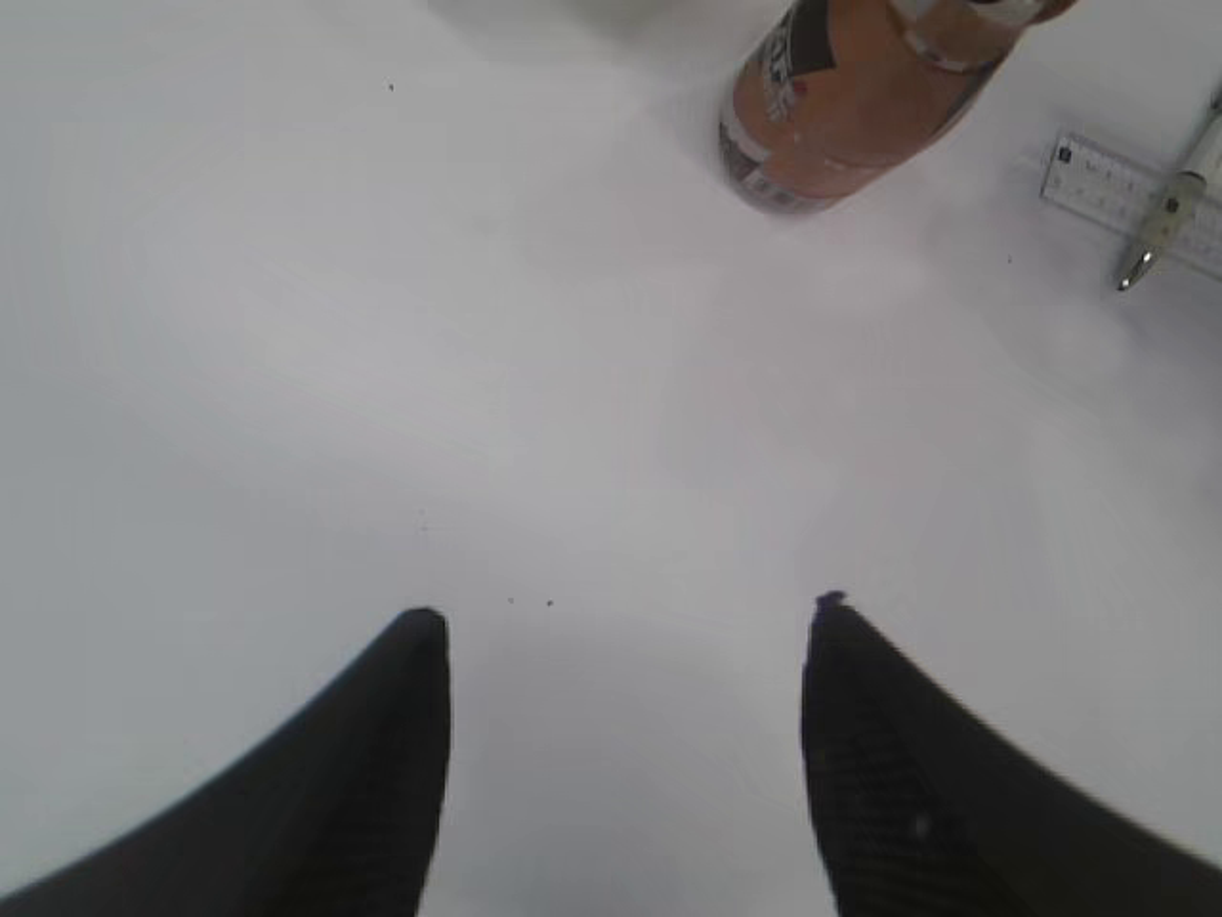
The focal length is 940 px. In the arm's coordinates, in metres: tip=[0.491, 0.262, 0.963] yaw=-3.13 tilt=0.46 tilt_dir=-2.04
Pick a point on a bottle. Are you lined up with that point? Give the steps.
Bottle: at (854, 85)
Going straight down, the gripper lands at: (489, 544)
Offset right in the picture ≈ 0.085 m
Offset up in the picture ≈ 0.125 m
Picture right, in the arm's axes = (cos(yaw), sin(yaw)) = (cos(-3.13), sin(-3.13)) = (-1.000, -0.012)
Picture up, in the arm's axes = (-sin(yaw), cos(yaw)) = (0.012, -1.000)
Move = offset right × picture right + offset up × picture up = 0.085 × (-1.000, -0.012) + 0.125 × (0.012, -1.000) = (-0.084, -0.126) m
Goal = tip + move = (0.491, 0.262) + (-0.084, -0.126) = (0.407, 0.136) m
Distance to move = √((-0.084)² + (-0.126)²) = 0.151 m
Lined up (within 0.02 m)? 0.151 ≥ 0.02, so no
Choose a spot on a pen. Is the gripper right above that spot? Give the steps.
Pen: at (1186, 190)
Going straight down, the gripper lands at: (489, 544)
Offset right in the picture ≈ 0.266 m
Offset up in the picture ≈ 0.133 m
Picture right, in the arm's axes = (cos(yaw), sin(yaw)) = (cos(-3.13), sin(-3.13)) = (-1.000, -0.012)
Picture up, in the arm's axes = (-sin(yaw), cos(yaw)) = (0.012, -1.000)
Move = offset right × picture right + offset up × picture up = 0.266 × (-1.000, -0.012) + 0.133 × (0.012, -1.000) = (-0.264, -0.136) m
Goal = tip + move = (0.491, 0.262) + (-0.264, -0.136) = (0.227, 0.126) m
Distance to move = √((-0.264)² + (-0.136)²) = 0.297 m
Lined up (within 0.02 m)? 0.297 ≥ 0.02, so no
